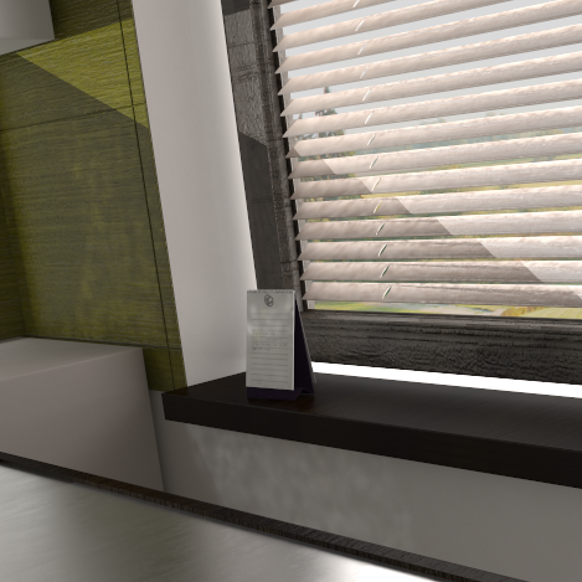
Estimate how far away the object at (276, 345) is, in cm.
176.0
